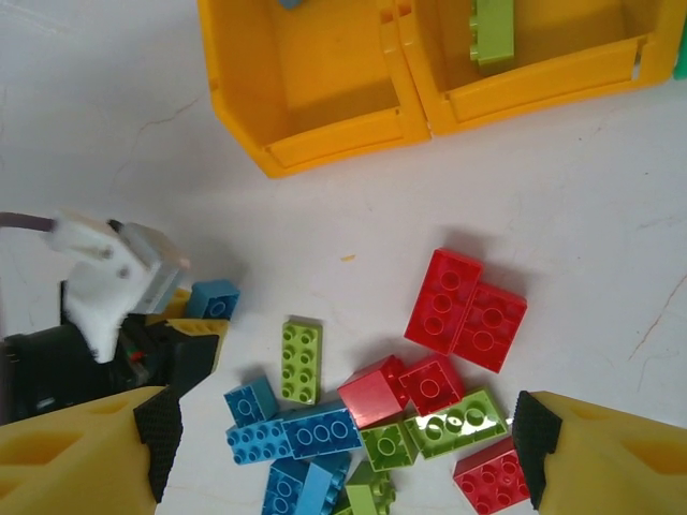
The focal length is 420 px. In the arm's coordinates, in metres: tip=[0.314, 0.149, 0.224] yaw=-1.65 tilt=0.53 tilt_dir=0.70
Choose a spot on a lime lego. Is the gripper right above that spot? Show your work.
Lime lego: pixel (492, 27)
Spot straight below the gripper: (460, 284)
Offset right in the image ≈ 0.015 m
Offset up in the image ≈ 0.149 m
Image right, in the arm's axes = (cos(yaw), sin(yaw)) = (cos(-1.65), sin(-1.65)) = (-0.079, -0.997)
Image up, in the arm's axes = (-sin(yaw), cos(yaw)) = (0.997, -0.079)
Move = offset right × image right + offset up × image up = 0.015 × (-0.079, -0.997) + 0.149 × (0.997, -0.079) = (0.147, -0.027) m
Target = tip + move = (0.314, 0.149) + (0.147, -0.027) = (0.461, 0.122) m
Length of the move = √(0.147² + (-0.027)²) = 0.149 m
Lined up (within 0.02 m)? 0.149 ≥ 0.02, so no
